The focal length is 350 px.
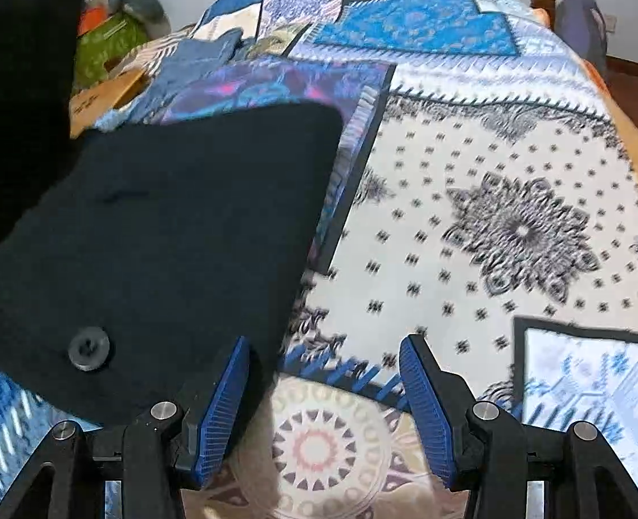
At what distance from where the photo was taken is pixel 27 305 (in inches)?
5.27

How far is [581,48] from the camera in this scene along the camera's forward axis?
0.881 m

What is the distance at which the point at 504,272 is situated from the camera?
0.584 feet

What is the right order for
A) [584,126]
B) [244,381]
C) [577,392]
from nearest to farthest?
[244,381] < [577,392] < [584,126]

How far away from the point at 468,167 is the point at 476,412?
0.205 metres

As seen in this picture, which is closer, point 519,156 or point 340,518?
point 340,518

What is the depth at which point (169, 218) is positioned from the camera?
171mm

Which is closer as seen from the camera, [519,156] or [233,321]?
[233,321]

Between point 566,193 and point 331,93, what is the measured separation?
0.219 m

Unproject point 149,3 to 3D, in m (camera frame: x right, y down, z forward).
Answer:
(-0.818, -1.229, 1.215)

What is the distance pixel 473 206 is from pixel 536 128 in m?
0.115

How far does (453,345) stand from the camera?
15.4 cm

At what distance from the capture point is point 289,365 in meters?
0.133

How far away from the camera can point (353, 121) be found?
0.269 meters

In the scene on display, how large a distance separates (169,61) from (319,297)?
0.593m

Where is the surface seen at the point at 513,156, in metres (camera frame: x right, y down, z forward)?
(0.148, -0.078, 0.230)

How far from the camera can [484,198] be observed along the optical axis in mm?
215

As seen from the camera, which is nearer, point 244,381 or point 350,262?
point 244,381

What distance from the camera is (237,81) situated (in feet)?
1.014

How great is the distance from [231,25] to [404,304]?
0.678 m

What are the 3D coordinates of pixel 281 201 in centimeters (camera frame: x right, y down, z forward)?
(-1.8, -2.8, 17.0)

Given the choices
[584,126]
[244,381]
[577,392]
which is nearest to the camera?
[244,381]

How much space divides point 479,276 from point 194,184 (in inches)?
6.52
